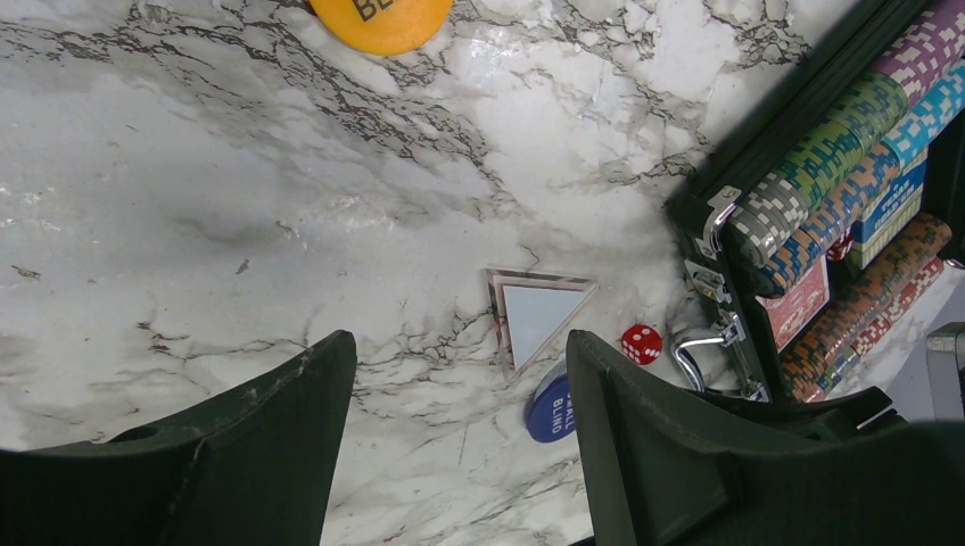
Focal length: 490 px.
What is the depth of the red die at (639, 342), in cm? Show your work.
Physical span ≈ 2.3 cm
Edge pixels: (627, 330), (656, 358)
Span in the image = √((656 − 627)² + (358 − 330)²) = 40 px
Distance = focal length × physical span ÷ span in the image = 490 × 2.3 ÷ 40 = 28.2 cm
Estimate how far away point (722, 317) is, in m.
0.300
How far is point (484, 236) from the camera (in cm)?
21.4
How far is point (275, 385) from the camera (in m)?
0.098
